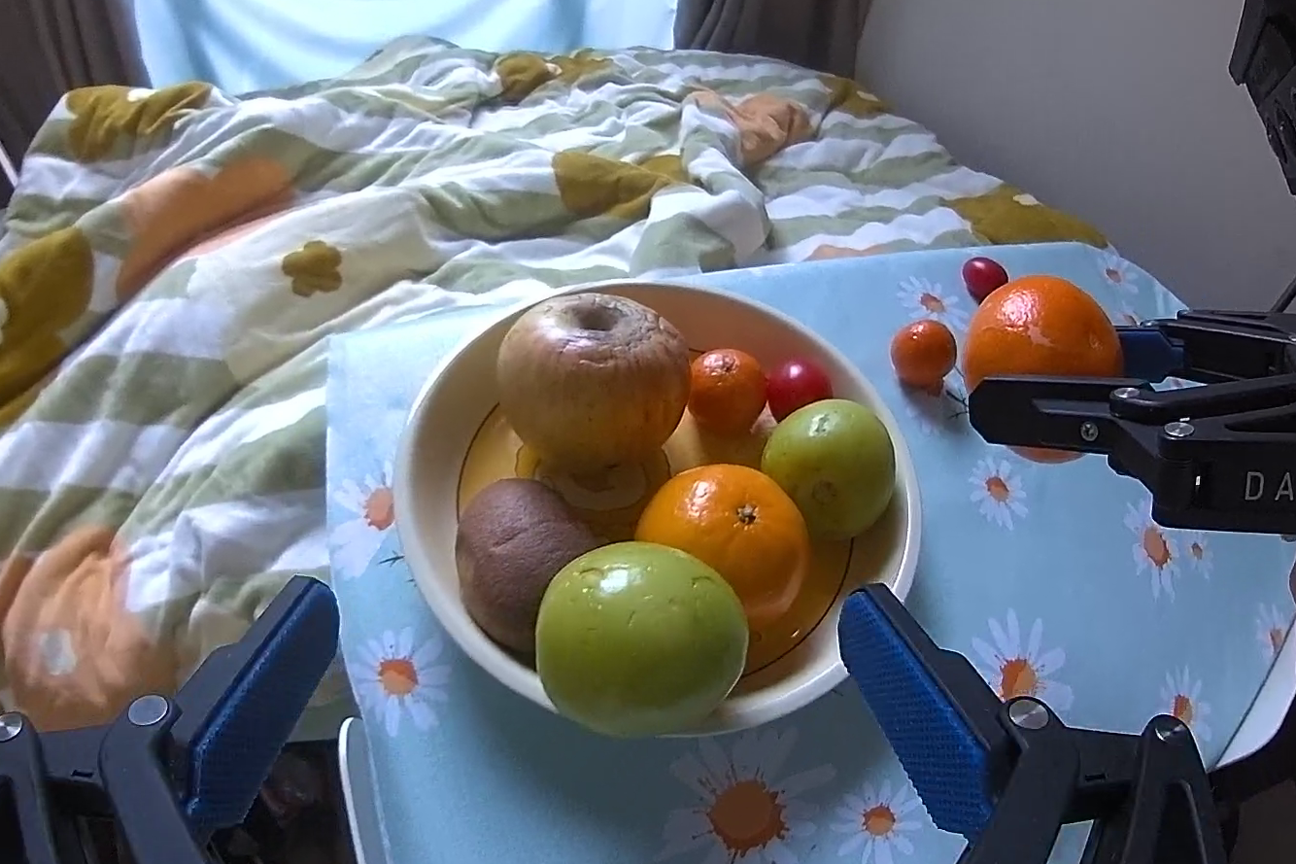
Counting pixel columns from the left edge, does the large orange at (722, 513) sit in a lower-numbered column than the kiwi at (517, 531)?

No.

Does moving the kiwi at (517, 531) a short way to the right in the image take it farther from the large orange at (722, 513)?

No.

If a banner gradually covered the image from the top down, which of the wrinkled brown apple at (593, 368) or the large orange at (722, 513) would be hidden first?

The wrinkled brown apple.

